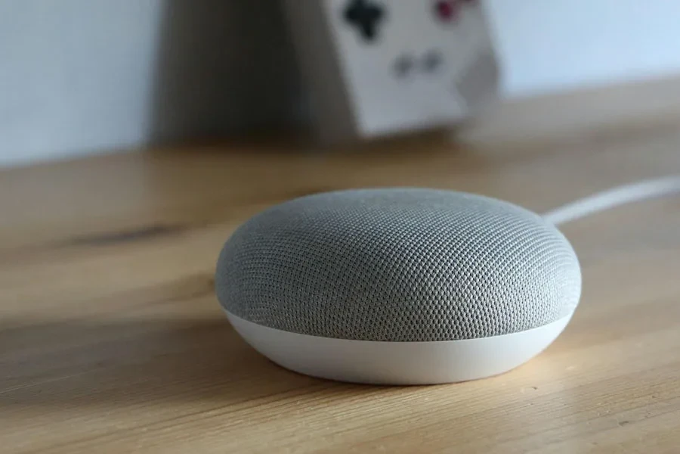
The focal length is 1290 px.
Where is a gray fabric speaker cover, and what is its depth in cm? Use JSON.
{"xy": [397, 267], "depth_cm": 34.0}
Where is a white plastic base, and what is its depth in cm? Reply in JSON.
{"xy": [397, 356], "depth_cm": 34.3}
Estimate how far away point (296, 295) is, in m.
0.34
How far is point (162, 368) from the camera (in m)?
0.37
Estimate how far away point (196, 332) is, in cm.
39.9
